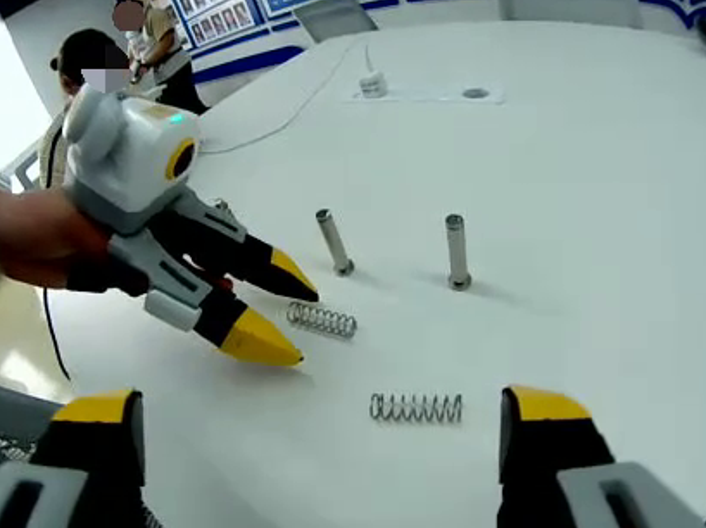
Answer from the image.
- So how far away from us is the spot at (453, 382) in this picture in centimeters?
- It's about 20.3 cm away.
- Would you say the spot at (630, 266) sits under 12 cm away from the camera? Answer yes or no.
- No.
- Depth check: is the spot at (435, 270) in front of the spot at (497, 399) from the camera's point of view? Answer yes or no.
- No.
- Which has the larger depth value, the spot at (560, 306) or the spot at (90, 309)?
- The spot at (90, 309) sits farther back.
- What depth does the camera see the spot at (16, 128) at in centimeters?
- About 248.8 cm from the camera.
